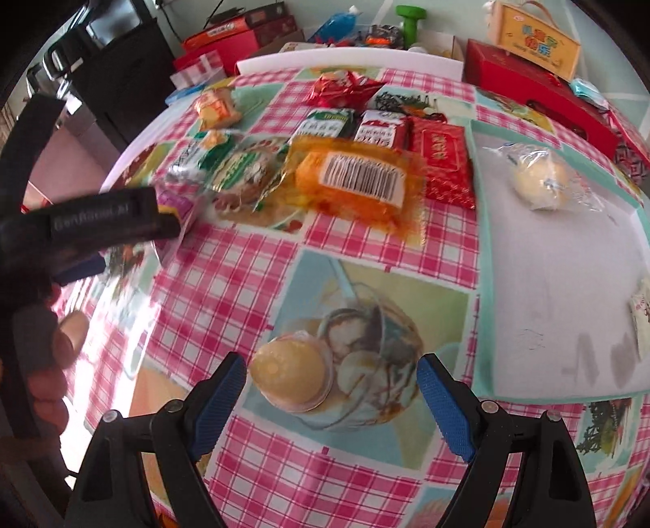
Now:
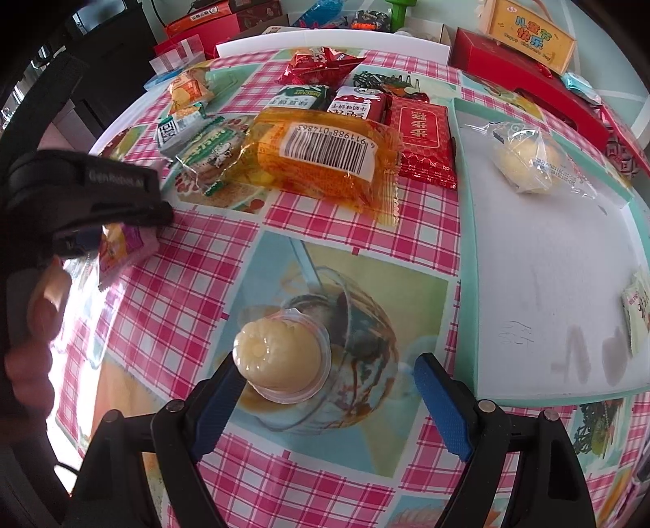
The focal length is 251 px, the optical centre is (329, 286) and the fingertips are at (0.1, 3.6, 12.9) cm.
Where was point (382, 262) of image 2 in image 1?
[411, 279]
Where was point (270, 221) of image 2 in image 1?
[309, 241]
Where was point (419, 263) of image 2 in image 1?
[443, 279]
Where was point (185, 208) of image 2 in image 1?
[224, 226]
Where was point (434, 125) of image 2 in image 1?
[453, 147]
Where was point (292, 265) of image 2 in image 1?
[331, 281]
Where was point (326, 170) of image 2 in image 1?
[362, 197]
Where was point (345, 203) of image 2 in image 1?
[377, 225]
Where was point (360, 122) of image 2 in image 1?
[389, 151]
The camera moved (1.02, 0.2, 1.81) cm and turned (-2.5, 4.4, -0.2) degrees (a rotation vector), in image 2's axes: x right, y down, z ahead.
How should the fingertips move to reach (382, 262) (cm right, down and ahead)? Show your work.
Same point in image 1: (411, 279)
Lens distortion: small
With the camera's turn undone = (411, 279) rotated by (2.5, -4.4, 0.2) degrees = (390, 269)
Shift in x = 390 - 382 = 8 px, too small to triangulate
Estimated depth: about 13.9 cm
Right of the camera = (x - centre x) * depth / focal length = (382 - 329) * 13.9 / 251 = 2.9 cm
Down from the camera = (y - centre y) * depth / focal length = (262 - 286) * 13.9 / 251 = -1.3 cm
Offset = (right, down, depth) - fingertips = (2.9, -1.3, 13.9) - (0.1, 3.6, 12.9) = (2.8, -4.9, 1.0) cm
Would the fingertips close on that exact spot? no
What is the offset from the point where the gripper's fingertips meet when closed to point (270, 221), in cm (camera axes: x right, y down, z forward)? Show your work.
Same point in image 1: (309, 241)
Lens distortion: too large to triangulate
Estimated depth: about 15.2 cm
Right of the camera: about -3.7 cm
Down from the camera: about -4.1 cm
Offset = (right, down, depth) - fingertips = (-3.7, -4.1, 15.2) - (0.1, 3.6, 12.9) = (-3.8, -7.7, 2.3) cm
Would the fingertips close on that exact spot? no
